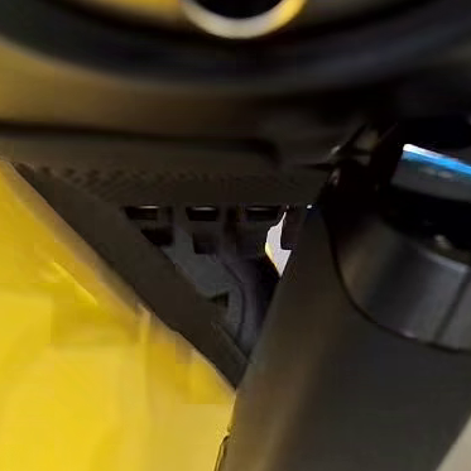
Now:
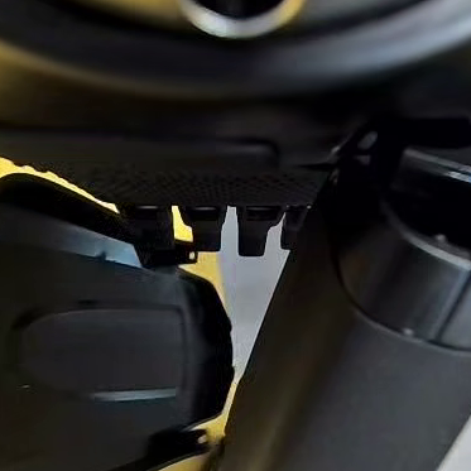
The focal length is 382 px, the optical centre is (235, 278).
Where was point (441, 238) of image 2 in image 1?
on the gripper
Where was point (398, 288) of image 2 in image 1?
on the gripper
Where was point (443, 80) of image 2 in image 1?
on the gripper
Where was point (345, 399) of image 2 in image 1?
on the gripper
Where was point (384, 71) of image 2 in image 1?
on the gripper
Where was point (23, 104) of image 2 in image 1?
on the gripper
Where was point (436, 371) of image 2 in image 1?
on the gripper
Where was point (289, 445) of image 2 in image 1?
on the gripper
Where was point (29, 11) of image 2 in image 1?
on the gripper
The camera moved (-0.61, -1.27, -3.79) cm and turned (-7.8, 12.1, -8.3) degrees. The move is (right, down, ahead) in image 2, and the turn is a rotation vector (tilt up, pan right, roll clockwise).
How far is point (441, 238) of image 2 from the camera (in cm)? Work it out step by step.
Match in image 1: it moves with the camera, so can't triangulate
Depth ≈ 4.6 cm
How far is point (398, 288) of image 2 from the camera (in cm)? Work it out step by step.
Match in image 1: it moves with the camera, so can't triangulate
Depth ≈ 4.5 cm
